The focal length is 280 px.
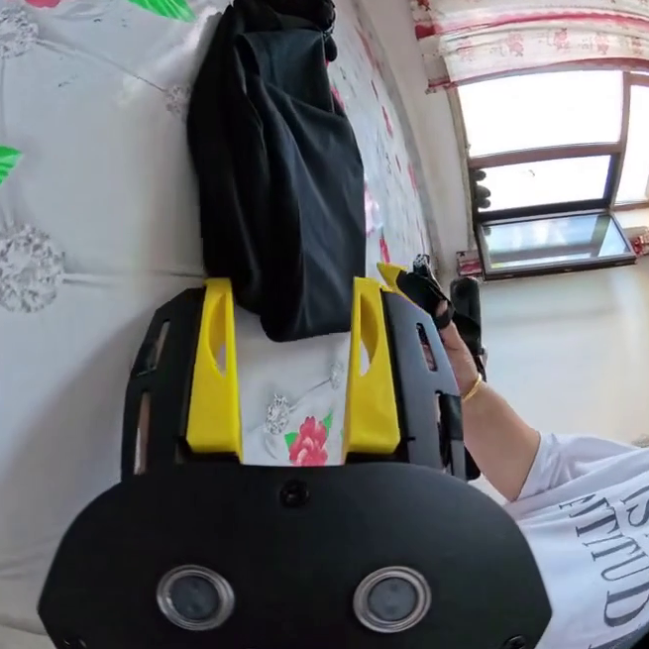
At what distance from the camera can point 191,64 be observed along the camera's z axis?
127 mm

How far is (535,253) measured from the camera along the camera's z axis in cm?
228.9

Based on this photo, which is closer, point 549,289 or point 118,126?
point 118,126

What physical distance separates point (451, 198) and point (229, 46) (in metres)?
2.245

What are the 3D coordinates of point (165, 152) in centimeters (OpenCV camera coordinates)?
(-9.2, -9.8, 12.4)

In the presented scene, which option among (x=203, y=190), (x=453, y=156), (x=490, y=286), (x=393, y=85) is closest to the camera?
(x=203, y=190)

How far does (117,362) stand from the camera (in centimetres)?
10.8

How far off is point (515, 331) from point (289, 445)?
102.63 inches

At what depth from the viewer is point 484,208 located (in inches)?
89.29

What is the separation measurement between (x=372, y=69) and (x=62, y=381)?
54.72 inches

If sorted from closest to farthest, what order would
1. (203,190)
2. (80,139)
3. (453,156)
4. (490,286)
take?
(80,139) < (203,190) < (453,156) < (490,286)

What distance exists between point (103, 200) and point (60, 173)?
1.00 inches

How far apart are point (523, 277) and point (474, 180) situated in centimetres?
102.8

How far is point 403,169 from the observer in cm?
117.6

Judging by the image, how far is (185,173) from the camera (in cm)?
14.0

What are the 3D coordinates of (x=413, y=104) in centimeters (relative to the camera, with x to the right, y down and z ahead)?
(60.3, -135.0, 135.7)

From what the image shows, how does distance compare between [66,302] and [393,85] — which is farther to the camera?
[393,85]

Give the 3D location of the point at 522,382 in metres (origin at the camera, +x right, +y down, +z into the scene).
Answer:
(1.679, 0.551, 2.046)

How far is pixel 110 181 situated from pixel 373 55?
1.552m

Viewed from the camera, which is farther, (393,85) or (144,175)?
(393,85)

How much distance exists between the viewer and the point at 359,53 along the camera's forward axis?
69.1 centimetres

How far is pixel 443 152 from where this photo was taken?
5.274 ft

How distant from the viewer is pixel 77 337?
0.297 ft
